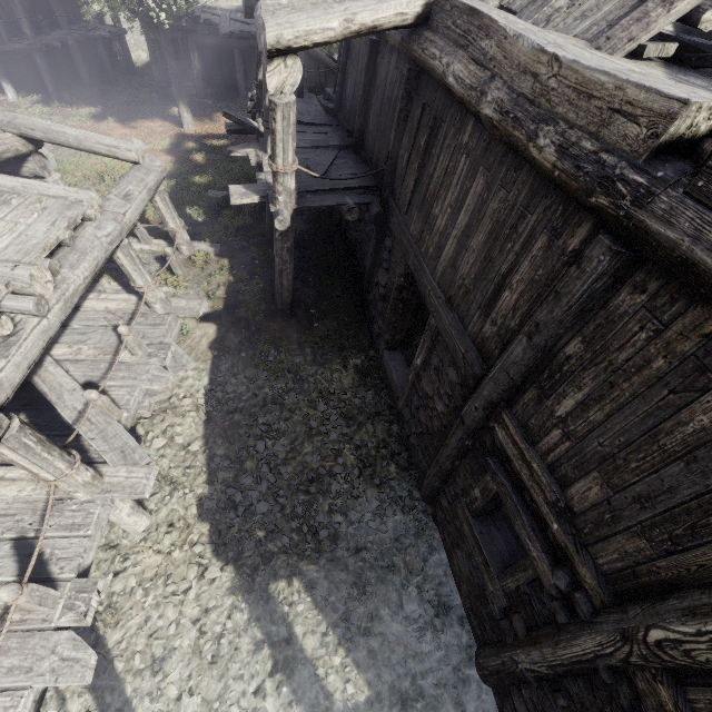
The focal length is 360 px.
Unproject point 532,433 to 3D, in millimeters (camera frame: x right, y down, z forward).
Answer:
(1895, 831, 3826)

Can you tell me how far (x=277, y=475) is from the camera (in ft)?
24.0

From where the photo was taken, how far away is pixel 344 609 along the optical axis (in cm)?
616

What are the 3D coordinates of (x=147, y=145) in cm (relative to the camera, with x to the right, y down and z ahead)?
(-906, -916, 1546)

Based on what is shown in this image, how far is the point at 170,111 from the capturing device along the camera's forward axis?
1856 centimetres

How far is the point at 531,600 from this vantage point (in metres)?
4.05

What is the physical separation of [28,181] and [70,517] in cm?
547

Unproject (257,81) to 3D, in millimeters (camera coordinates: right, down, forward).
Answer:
(-2478, -6903, 8961)

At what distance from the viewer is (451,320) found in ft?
16.9

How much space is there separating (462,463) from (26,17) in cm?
2633

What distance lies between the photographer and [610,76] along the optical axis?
2.75 metres

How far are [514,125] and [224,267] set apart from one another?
7627mm

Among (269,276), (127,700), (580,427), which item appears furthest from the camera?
(269,276)

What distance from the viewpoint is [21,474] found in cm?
541

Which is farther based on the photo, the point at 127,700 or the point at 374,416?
the point at 374,416

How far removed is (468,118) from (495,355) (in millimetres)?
3030

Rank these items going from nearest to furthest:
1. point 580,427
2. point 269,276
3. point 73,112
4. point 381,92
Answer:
point 580,427, point 381,92, point 269,276, point 73,112

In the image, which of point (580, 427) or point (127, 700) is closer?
point (580, 427)

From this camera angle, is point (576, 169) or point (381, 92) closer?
point (576, 169)

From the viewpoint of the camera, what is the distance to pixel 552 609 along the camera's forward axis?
12.0ft

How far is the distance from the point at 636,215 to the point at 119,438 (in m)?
7.26

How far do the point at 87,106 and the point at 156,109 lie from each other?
12.2ft

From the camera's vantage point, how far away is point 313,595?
6262 mm
